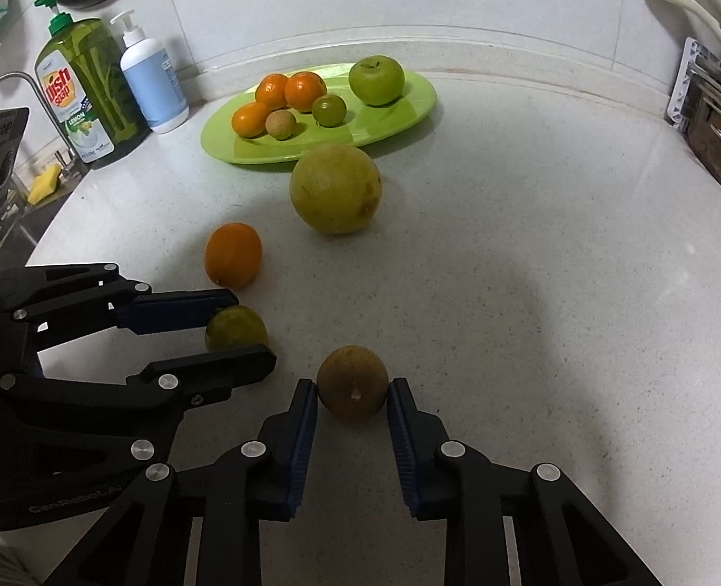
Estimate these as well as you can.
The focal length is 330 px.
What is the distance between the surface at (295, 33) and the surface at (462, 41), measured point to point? approximately 0.207 m
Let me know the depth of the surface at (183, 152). approximately 0.283 m
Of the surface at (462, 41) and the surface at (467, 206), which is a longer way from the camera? the surface at (462, 41)
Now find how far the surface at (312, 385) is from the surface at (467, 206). approximately 0.141 m
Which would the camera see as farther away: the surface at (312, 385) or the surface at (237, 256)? the surface at (237, 256)
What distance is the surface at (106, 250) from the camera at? approximately 0.213 m
